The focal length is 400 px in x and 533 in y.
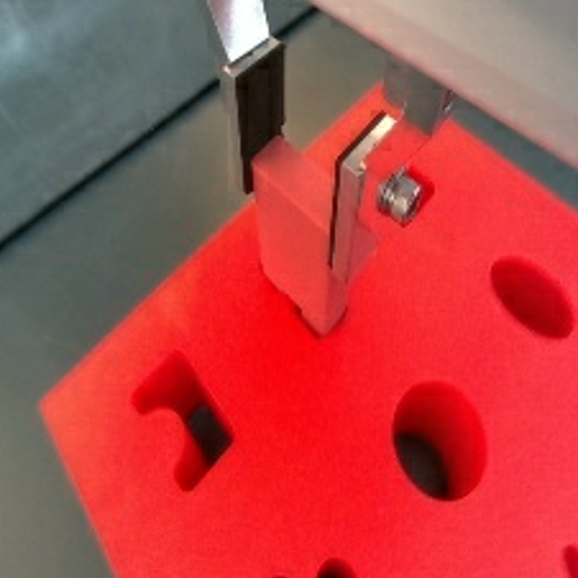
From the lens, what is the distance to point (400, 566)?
0.135m

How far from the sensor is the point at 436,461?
18.5 cm

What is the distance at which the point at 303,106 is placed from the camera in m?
0.302

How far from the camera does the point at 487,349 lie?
16.7 cm

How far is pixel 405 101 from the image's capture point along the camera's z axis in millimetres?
104

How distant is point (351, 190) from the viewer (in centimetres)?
11.0

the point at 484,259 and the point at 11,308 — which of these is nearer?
the point at 484,259

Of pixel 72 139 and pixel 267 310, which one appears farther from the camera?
pixel 72 139

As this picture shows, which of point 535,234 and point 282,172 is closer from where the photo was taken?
point 282,172

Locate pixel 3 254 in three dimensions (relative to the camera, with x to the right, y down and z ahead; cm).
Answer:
(-18.5, -1.7, 25.3)

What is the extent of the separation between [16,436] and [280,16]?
0.979 feet

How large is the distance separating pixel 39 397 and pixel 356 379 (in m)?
0.173

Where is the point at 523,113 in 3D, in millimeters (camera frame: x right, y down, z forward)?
(38, -22, 66)

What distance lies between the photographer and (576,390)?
159 millimetres

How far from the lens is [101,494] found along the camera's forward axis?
14.7 centimetres

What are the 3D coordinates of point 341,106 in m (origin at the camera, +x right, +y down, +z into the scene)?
(0.039, -0.103, 0.301)

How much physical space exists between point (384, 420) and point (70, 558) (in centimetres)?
15.3

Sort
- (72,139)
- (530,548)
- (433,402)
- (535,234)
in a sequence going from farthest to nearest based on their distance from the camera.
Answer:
(72,139), (535,234), (433,402), (530,548)

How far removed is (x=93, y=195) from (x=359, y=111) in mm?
182

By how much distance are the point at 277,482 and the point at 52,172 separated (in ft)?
0.739

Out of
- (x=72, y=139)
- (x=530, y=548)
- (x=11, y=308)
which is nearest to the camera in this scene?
(x=530, y=548)

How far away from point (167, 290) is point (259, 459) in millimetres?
74

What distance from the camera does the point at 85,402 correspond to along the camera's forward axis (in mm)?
162
